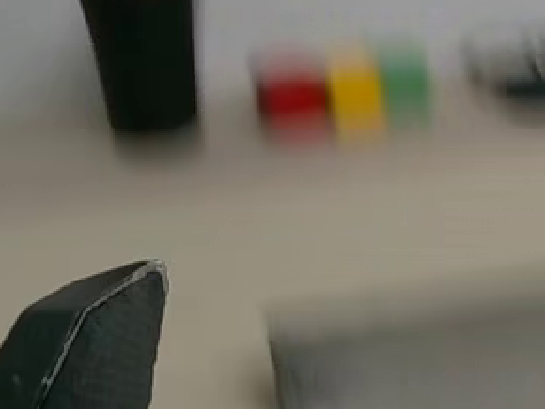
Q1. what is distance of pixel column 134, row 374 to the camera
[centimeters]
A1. Approximately 9.1 centimeters.

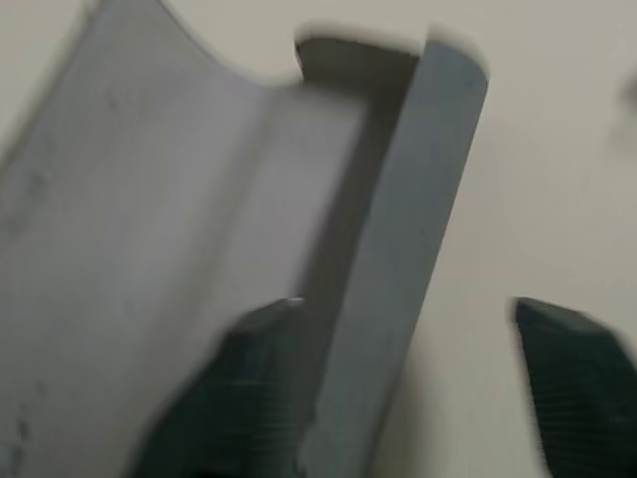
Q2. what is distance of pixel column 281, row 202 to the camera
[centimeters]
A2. Approximately 15.9 centimeters.

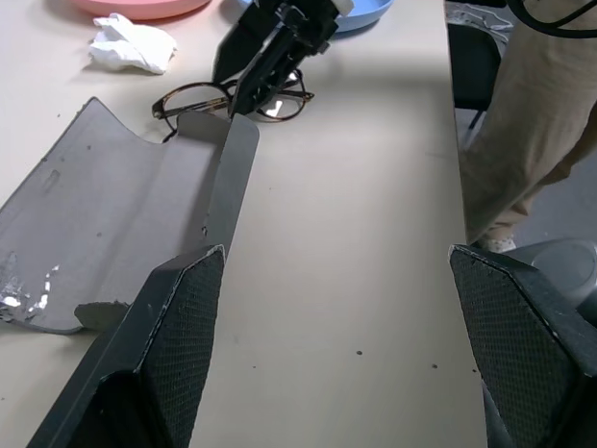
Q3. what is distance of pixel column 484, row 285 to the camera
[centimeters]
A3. Approximately 8.5 centimeters.

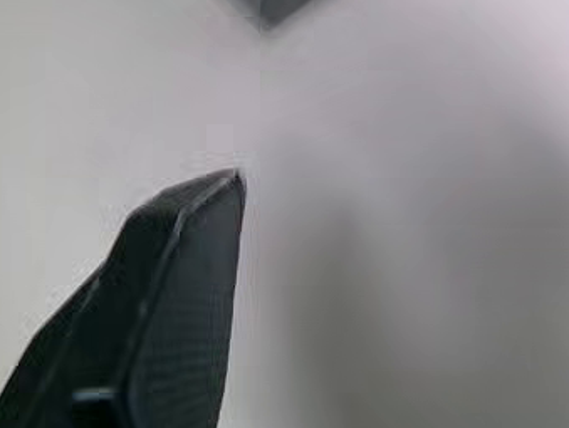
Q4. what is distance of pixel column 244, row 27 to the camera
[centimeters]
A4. Approximately 18.3 centimeters.

